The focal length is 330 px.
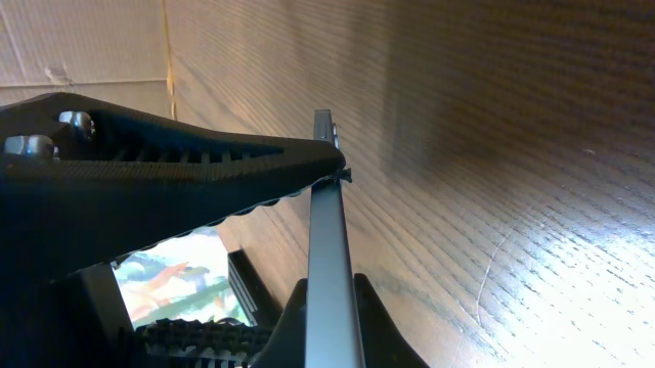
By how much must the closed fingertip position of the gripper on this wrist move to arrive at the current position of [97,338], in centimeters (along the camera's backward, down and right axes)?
(-0.7, 1.4, -7.0)

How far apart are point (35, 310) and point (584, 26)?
6.74 inches

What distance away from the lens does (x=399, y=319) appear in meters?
0.200

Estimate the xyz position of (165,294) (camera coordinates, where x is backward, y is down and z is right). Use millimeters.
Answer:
(-902, 307, -435)

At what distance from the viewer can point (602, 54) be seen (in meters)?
0.095

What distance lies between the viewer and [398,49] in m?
0.158

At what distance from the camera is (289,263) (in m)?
0.330

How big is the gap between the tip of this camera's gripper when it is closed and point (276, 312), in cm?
31.8

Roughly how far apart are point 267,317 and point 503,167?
1.079 ft

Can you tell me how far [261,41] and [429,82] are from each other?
18.3cm

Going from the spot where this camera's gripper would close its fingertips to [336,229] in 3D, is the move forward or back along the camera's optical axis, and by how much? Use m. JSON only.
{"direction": "back", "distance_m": 0.019}

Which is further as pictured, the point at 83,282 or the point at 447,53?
the point at 447,53

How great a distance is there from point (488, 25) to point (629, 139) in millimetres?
59

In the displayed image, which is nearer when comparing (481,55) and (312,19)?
(481,55)

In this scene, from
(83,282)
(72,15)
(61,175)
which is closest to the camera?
(61,175)

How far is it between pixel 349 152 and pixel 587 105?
4.93 inches

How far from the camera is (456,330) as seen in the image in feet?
0.536

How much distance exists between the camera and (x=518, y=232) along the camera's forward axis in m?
0.127

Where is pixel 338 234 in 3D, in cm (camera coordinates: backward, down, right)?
(-7.5, 1.2, 0.3)

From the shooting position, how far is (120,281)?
80.5cm

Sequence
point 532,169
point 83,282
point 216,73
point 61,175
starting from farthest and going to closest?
point 216,73, point 532,169, point 83,282, point 61,175

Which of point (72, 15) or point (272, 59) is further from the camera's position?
point (72, 15)

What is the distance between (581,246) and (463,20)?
92 mm

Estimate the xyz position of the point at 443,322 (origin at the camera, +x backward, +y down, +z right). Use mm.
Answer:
(-170, 72, 62)

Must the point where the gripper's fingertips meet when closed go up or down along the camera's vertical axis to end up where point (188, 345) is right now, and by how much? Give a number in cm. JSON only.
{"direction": "down", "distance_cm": 2.6}

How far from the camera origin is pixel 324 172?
3.14 inches

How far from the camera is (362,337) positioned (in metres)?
0.066
